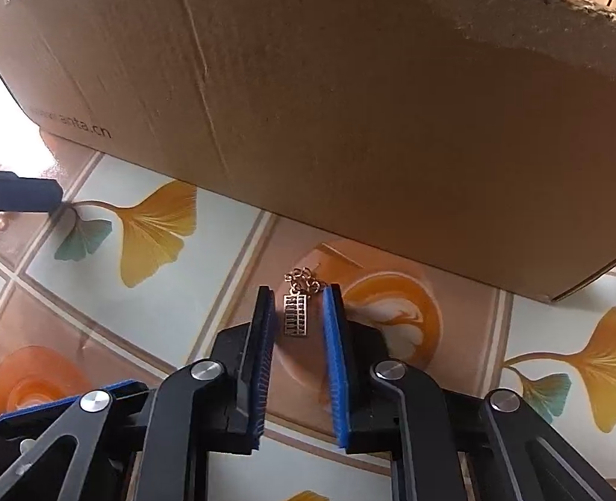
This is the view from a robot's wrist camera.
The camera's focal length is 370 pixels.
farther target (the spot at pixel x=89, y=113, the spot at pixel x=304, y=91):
the spot at pixel x=89, y=113
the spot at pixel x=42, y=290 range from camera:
12.9 cm
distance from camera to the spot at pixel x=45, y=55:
10.3 cm
